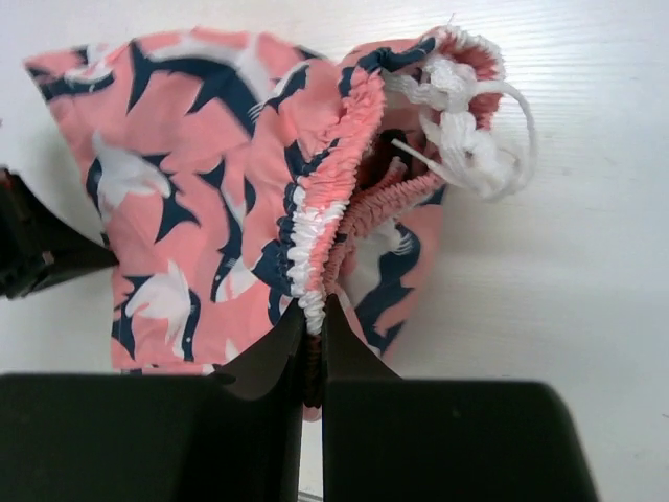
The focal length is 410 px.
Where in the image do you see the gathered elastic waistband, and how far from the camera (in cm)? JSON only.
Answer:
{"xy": [325, 199], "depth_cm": 13.3}

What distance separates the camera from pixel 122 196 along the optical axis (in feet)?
1.315

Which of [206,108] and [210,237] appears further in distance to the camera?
[210,237]

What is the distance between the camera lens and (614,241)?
0.280 meters

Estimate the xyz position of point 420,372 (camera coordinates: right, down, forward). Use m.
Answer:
(0.072, 0.096, 0.341)

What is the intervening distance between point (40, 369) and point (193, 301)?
0.263 m

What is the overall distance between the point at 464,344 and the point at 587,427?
108 millimetres

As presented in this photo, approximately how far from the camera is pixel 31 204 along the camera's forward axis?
14.04 inches

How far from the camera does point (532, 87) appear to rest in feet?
0.916

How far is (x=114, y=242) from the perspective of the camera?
0.420m

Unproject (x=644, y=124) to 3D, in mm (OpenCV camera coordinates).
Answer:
(201, -86, 263)

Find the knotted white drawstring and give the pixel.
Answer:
(470, 136)

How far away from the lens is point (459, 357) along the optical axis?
32.9 centimetres

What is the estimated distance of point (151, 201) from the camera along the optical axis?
1.295 feet

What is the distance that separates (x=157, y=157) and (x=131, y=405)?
1.253 ft

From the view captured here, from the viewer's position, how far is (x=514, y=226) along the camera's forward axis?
0.299 meters

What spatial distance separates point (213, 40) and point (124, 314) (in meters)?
0.288

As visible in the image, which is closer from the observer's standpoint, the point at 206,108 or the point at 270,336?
the point at 270,336

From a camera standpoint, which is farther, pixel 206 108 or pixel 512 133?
pixel 206 108
